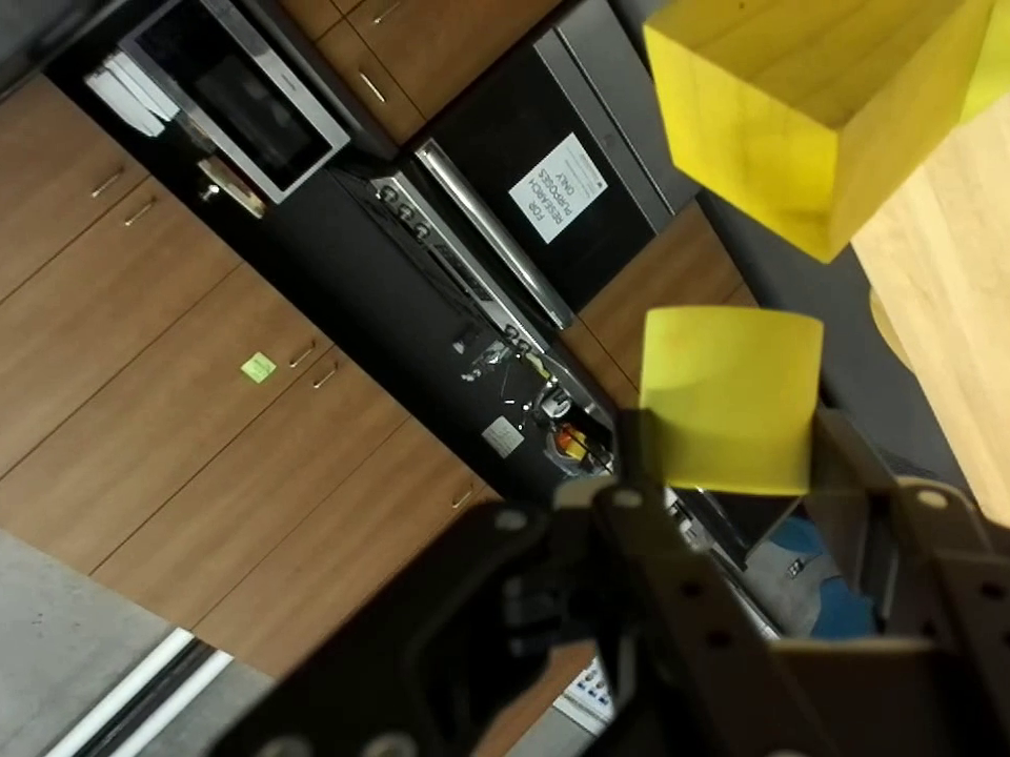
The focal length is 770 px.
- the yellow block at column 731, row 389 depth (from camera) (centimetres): 15.4
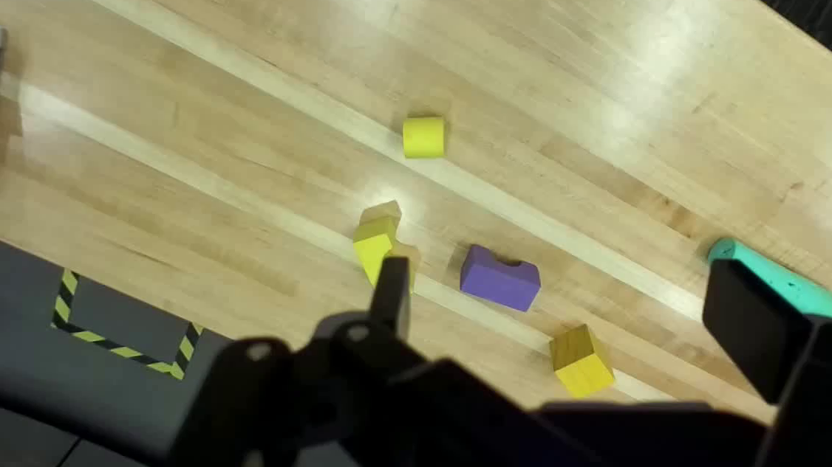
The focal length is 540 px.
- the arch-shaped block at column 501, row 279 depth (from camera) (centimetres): 54.9
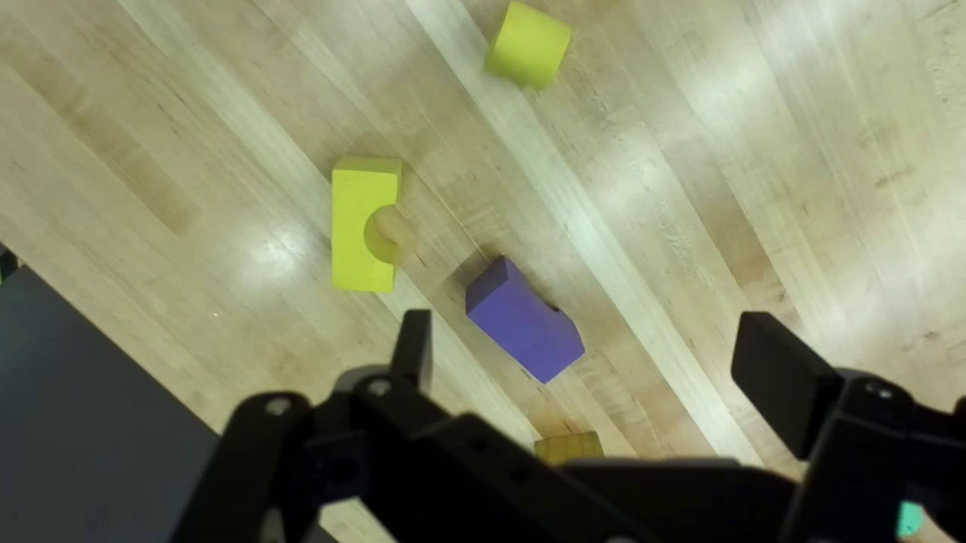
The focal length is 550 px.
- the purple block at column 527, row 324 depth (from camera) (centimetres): 34.9
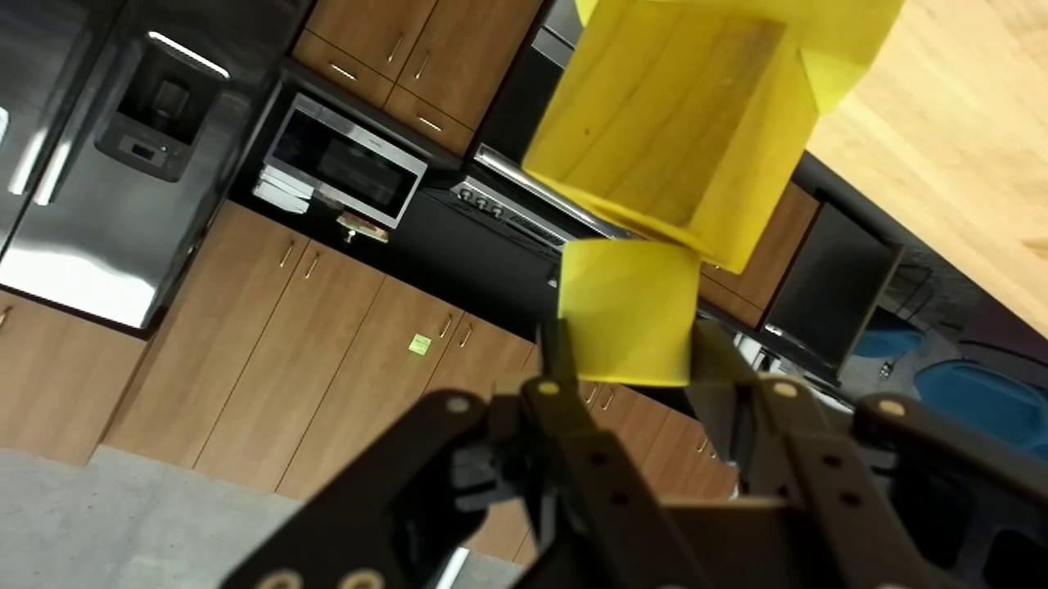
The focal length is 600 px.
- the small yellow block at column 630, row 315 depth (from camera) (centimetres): 15.5
